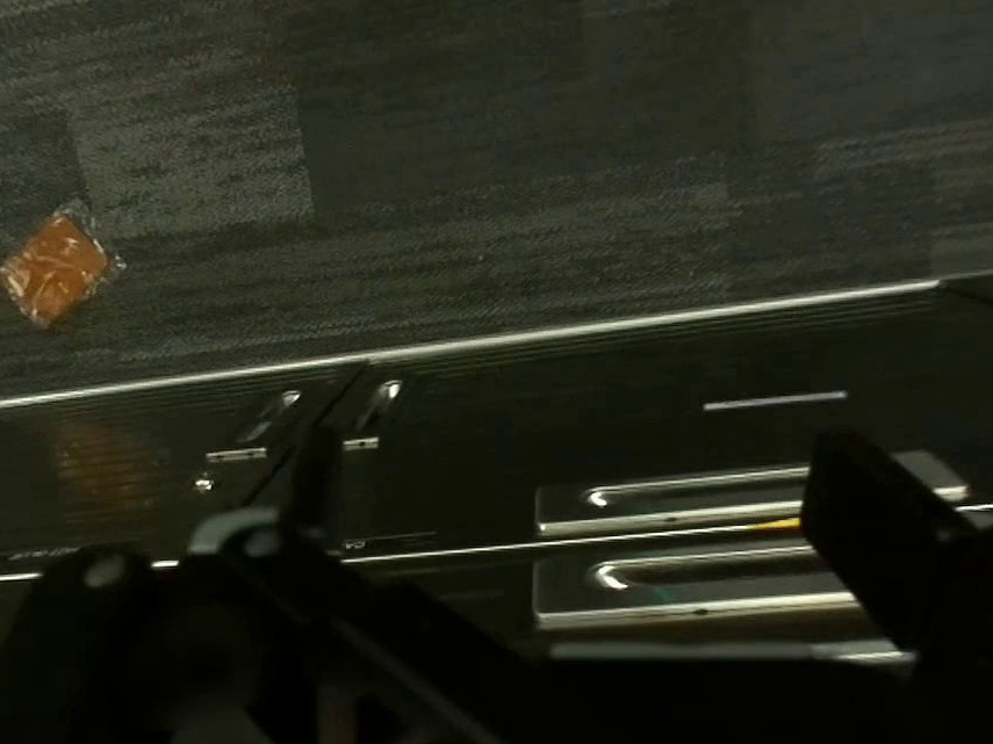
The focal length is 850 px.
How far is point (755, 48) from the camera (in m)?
0.90
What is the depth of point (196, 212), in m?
1.03
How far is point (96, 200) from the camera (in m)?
1.04
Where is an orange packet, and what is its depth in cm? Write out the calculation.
Position in the image: (54, 268)
Edges: (33, 233), (85, 300)
Apparent size = √((85 - 33)² + (300 - 233)²) = 85 px
True size ≈ 10.3 cm
Distance from the camera = focal length · true size / apparent size = 850 · 10.3 / 85 = 103.0 cm
